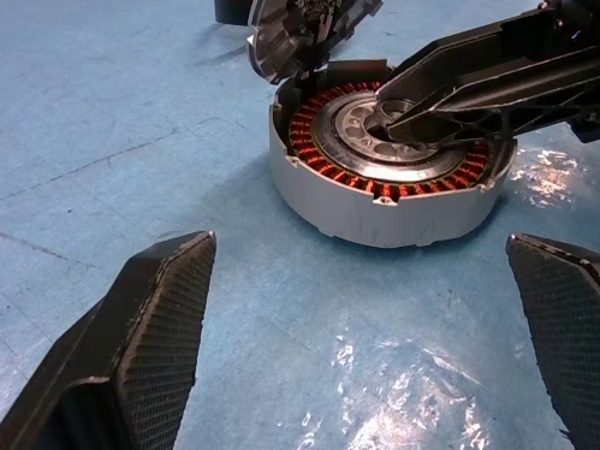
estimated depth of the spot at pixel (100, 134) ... 21.0cm
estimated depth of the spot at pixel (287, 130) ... 18.0cm
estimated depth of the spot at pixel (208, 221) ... 17.6cm
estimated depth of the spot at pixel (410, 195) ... 15.5cm
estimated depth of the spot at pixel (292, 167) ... 15.8cm
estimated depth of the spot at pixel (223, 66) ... 25.5cm
